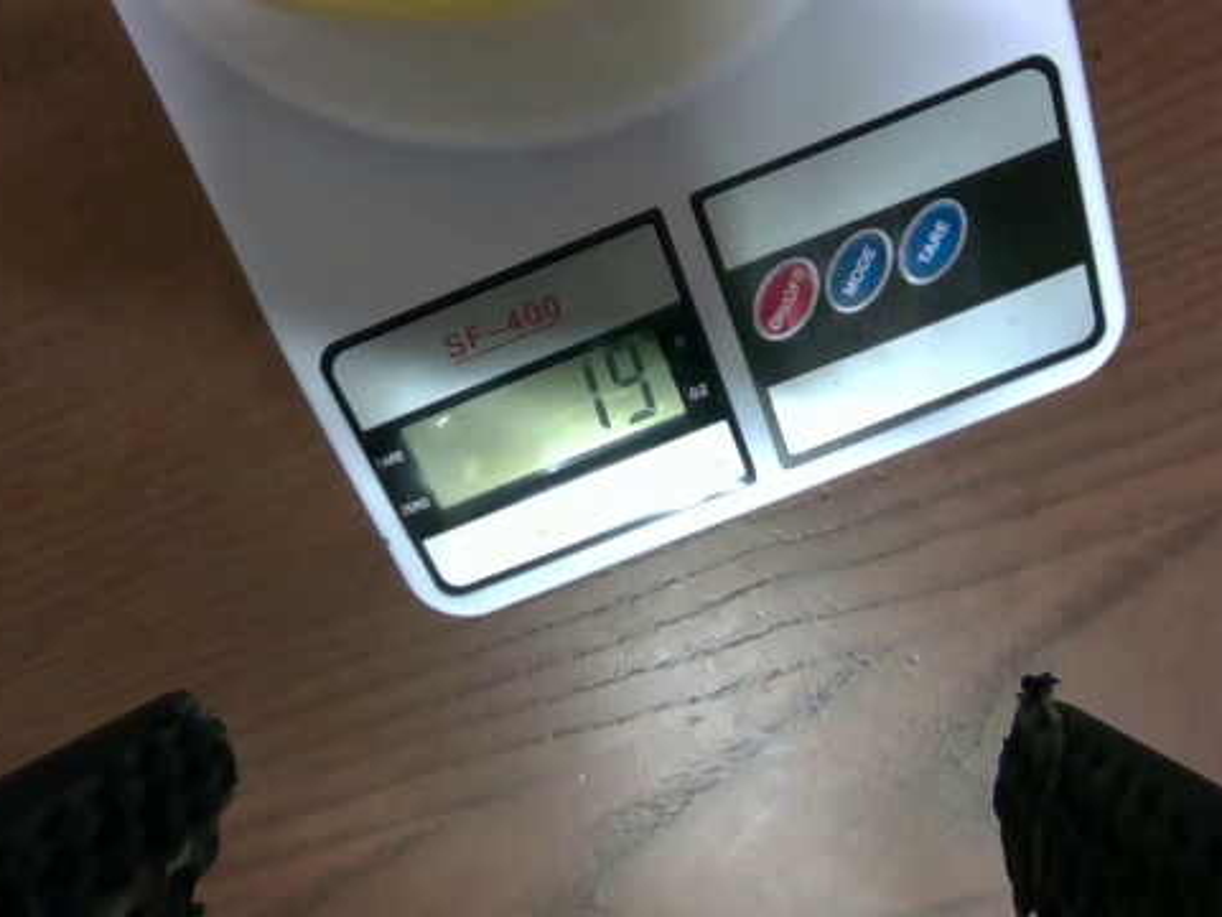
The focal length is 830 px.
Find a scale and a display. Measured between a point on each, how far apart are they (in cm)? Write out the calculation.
Scale: at (632, 317), depth: about 15.2 cm
Display: at (599, 396), depth: about 15.6 cm
Difference in the image plane: about 1.5 cm
Depth difference = 15.6 - 15.2 = 0.4 cm
Straight-line distance = sqrt(difference in the image plane^2 + depth difference^2) = sqrt(1.5^2 + 0.4^2) = 1.6 cm
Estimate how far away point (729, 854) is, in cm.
20.0
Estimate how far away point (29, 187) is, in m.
0.16
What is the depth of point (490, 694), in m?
0.19
